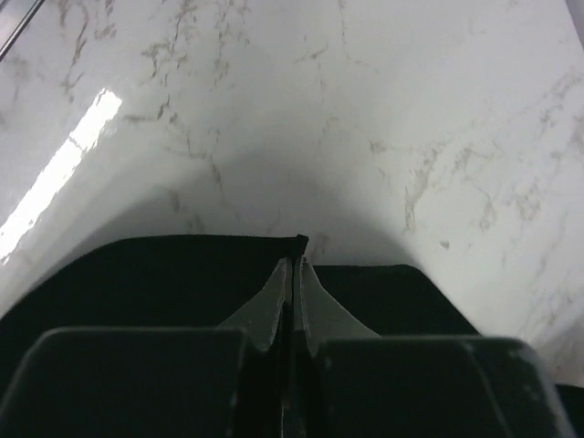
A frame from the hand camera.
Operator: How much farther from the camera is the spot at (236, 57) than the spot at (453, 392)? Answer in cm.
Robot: 15.7 cm.
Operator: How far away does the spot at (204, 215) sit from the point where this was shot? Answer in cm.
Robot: 21.5 cm.
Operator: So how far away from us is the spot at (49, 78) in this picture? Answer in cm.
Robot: 16.5 cm.
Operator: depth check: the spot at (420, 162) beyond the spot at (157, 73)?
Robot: Yes.
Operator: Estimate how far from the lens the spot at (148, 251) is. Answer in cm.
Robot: 21.0 cm.
